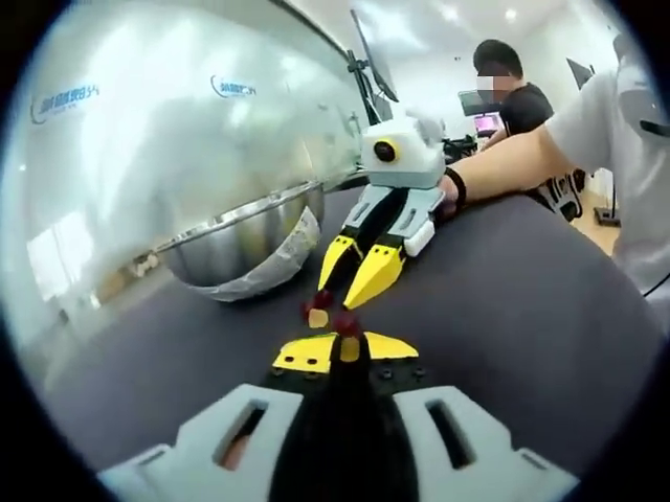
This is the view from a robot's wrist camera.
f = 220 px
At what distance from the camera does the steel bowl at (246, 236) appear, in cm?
15.0 centimeters

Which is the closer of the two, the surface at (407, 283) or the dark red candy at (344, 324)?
the dark red candy at (344, 324)

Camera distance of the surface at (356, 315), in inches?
6.3 inches

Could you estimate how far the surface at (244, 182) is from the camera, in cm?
74.0 centimeters

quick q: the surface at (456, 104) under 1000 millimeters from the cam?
no

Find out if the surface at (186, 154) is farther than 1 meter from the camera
no

